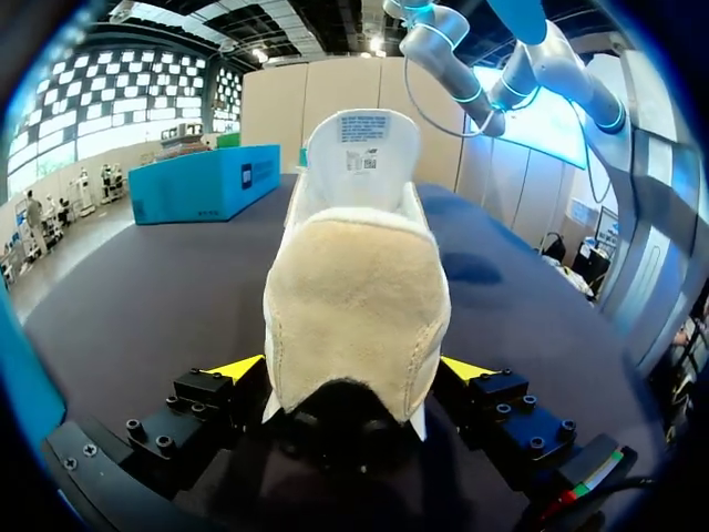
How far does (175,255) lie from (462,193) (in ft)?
7.450

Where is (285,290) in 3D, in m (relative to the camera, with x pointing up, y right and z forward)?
(-0.005, -0.019, 0.063)

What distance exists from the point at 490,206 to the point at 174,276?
2.546 meters

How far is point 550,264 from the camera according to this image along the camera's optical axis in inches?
13.48

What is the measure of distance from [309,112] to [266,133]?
1.852ft

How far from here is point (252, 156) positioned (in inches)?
18.03

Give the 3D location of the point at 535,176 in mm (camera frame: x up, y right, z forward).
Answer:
(1002, 1936, 1765)

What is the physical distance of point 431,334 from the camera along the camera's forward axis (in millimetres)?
63

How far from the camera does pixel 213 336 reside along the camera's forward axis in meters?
0.164

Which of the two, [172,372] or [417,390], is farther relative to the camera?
[172,372]

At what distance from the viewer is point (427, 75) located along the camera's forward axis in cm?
151.0

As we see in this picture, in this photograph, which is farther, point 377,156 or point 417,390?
point 377,156

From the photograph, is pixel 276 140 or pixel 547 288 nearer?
pixel 547 288

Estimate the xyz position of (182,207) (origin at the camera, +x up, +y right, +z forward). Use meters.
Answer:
(0.130, -0.349, 0.374)

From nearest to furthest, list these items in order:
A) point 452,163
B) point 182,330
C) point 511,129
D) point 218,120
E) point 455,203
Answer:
point 182,330
point 455,203
point 511,129
point 452,163
point 218,120

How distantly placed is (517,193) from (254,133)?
2.982 m

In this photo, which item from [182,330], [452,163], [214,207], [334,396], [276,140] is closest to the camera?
[334,396]

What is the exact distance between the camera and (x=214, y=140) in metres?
3.534

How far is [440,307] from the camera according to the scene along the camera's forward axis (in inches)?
2.58

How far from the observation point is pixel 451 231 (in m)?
0.425

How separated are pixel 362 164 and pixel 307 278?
112 millimetres

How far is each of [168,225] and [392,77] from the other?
7.376ft

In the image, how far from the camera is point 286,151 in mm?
2239
